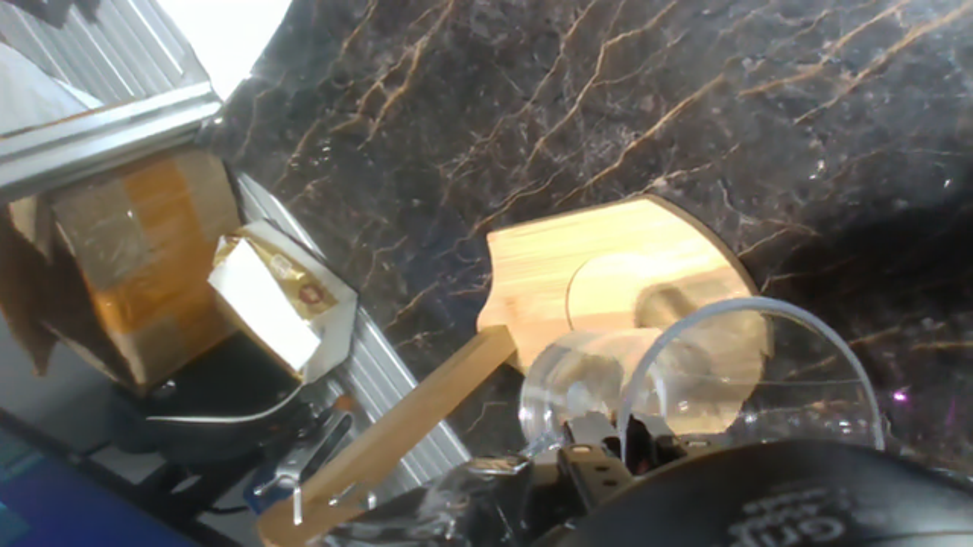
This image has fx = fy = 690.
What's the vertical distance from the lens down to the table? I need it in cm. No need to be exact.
Approx. 33 cm.
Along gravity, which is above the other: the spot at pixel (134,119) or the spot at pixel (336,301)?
The spot at pixel (134,119).
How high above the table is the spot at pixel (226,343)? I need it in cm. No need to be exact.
Approx. 5 cm.
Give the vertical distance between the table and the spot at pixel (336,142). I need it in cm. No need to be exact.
Approx. 0 cm.
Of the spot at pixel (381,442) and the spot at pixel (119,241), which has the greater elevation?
The spot at pixel (381,442).
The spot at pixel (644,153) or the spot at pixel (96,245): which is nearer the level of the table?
The spot at pixel (644,153).
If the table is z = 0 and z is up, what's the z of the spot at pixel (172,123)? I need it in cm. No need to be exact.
Approx. 5 cm.
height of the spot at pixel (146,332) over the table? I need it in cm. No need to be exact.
Approx. 11 cm.
